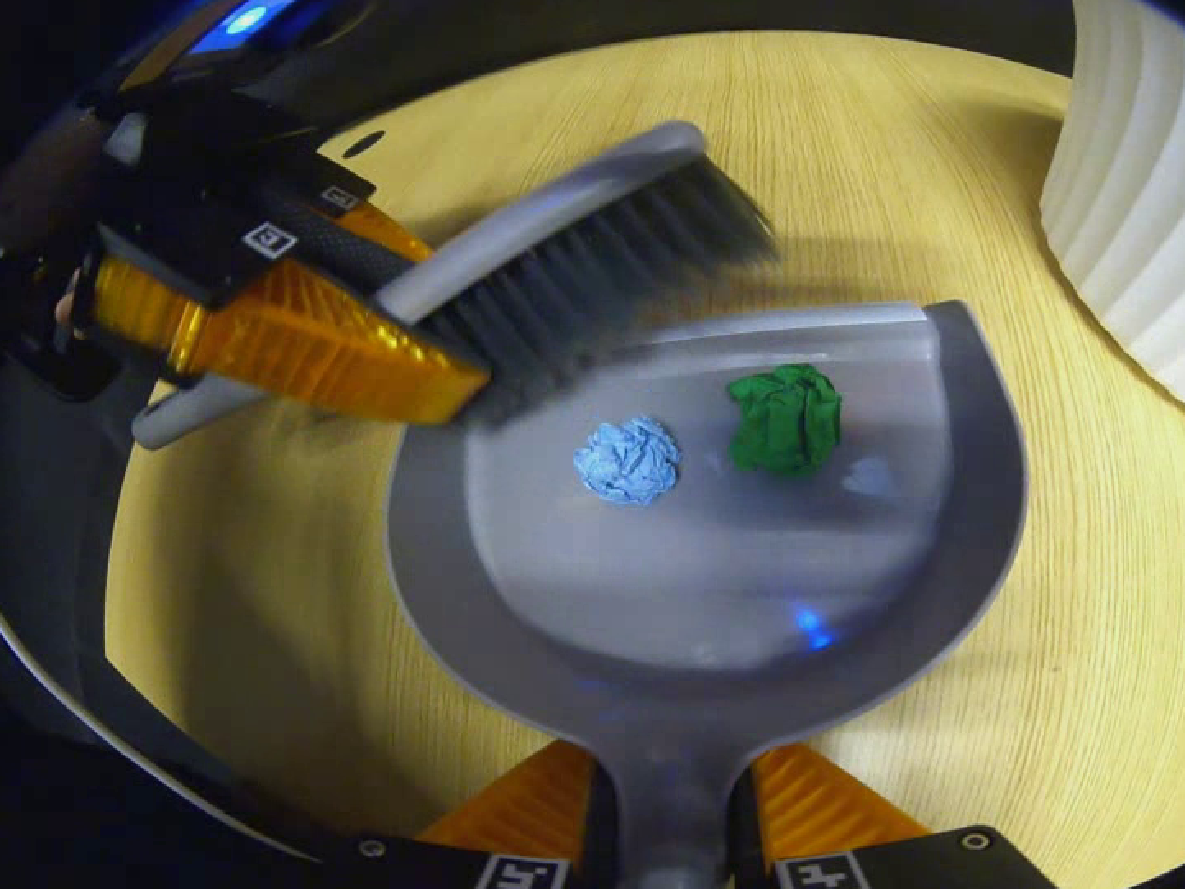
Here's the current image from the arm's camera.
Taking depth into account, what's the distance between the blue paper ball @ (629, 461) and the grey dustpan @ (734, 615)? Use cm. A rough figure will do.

Roughly 7 cm

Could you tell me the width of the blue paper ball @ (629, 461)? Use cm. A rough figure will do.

Roughly 4 cm

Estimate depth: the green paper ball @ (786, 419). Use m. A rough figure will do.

Roughly 0.16 m

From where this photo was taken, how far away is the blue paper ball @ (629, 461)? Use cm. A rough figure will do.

Roughly 18 cm

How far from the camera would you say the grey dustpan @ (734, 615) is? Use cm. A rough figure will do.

Roughly 16 cm

